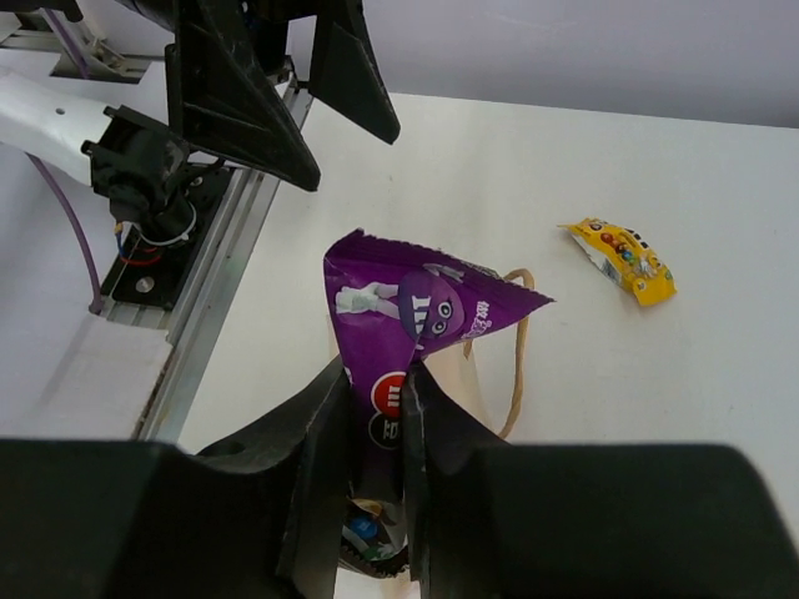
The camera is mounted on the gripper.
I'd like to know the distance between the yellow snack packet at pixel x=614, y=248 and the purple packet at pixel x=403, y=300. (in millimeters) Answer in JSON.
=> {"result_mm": 451}
